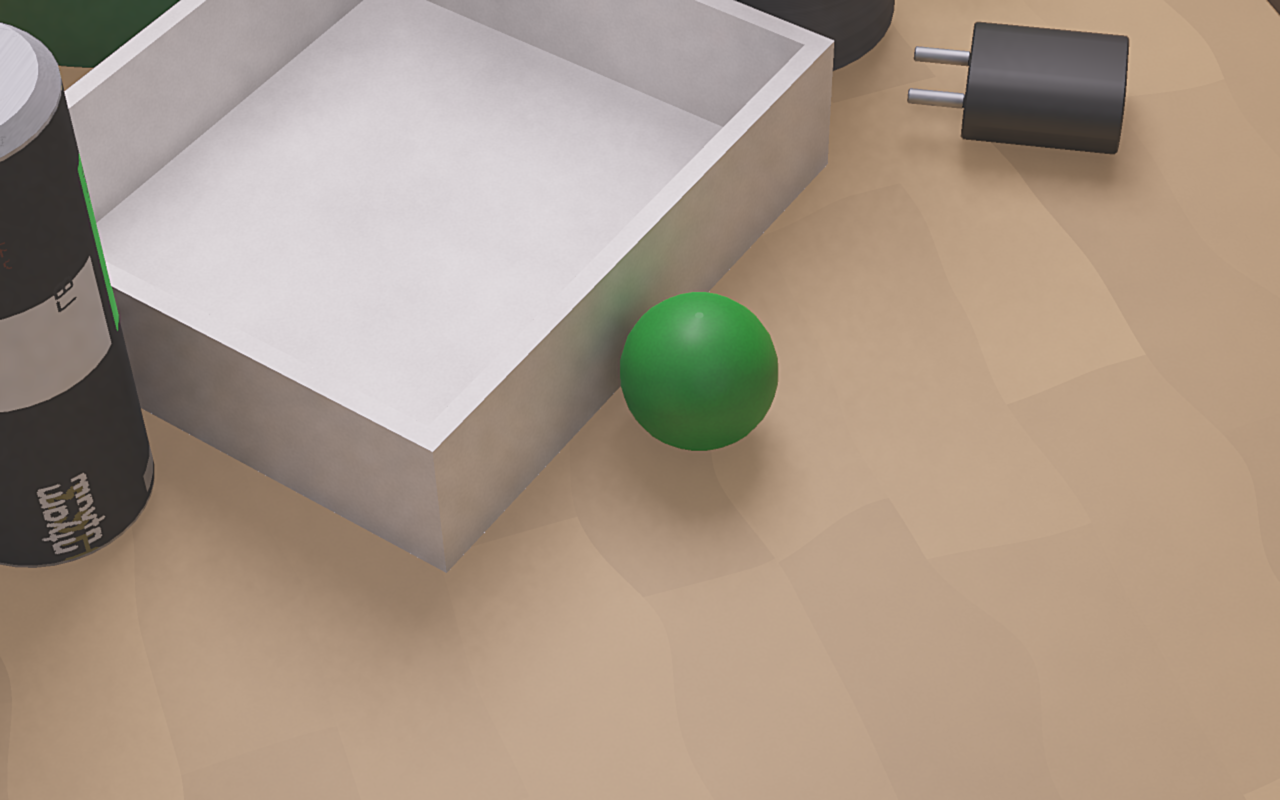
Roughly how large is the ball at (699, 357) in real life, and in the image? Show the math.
Physical size ≈ 3.9 cm
Endpoints: (699, 292), (699, 450)
Size in the image = 450 - 292 = 158 px
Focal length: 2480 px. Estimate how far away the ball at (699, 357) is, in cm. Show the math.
Depth = focal length · physical size / size in the image = 2480 · 3.9 / 158 = 61.2 cm
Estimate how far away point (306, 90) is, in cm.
72.3
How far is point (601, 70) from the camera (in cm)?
72.4
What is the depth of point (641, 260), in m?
0.623
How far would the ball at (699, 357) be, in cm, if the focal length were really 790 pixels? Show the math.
Depth = focal length · physical size / size in the image = 790 · 3.9 / 158 = 19.5 cm
